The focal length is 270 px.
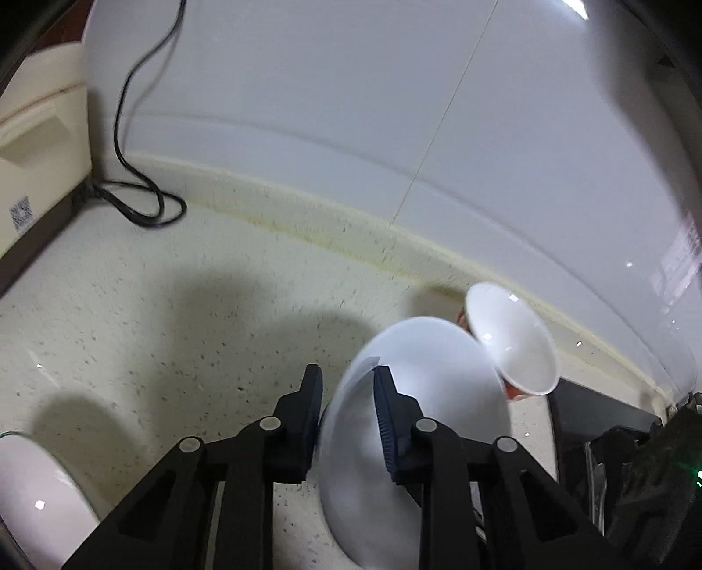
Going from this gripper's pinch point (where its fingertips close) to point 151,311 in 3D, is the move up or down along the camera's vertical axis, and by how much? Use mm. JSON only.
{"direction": "up", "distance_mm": 26}

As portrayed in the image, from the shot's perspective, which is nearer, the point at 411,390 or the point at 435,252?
the point at 411,390

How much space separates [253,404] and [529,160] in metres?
0.293

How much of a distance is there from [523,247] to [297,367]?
0.819ft

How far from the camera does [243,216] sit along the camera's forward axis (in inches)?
10.28

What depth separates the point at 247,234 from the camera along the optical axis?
248mm

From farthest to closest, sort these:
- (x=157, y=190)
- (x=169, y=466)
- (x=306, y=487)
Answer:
(x=157, y=190), (x=306, y=487), (x=169, y=466)

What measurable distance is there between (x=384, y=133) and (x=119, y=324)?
259 millimetres

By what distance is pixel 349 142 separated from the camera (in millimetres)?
209

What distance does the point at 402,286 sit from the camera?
0.267 meters

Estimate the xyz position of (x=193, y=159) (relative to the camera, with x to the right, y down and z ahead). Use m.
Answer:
(-0.171, -0.156, 0.235)

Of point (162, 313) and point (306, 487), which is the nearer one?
point (306, 487)

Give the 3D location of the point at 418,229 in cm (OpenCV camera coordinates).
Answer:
(7.0, -6.9, 25.5)

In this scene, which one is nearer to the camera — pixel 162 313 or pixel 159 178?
pixel 162 313

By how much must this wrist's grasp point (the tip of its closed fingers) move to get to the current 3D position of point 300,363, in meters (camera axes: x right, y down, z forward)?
(-0.032, 0.008, 0.048)

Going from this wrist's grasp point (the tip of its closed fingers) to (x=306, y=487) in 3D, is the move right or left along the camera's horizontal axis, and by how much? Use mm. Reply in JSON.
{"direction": "left", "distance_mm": 23}

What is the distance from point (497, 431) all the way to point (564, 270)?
0.236 meters

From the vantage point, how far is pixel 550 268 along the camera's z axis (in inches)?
9.61

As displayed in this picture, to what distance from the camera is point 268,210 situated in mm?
256

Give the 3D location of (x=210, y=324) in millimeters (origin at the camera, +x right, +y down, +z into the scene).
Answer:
(-96, 17, 173)

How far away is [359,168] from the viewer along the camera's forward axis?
22.4cm

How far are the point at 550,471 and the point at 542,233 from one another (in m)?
0.240

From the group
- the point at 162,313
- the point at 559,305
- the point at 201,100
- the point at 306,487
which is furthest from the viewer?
the point at 559,305

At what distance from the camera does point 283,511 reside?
4.38 inches

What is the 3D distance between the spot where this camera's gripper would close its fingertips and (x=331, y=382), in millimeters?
51

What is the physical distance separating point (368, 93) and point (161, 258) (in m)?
0.225

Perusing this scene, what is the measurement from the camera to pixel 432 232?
0.254 meters
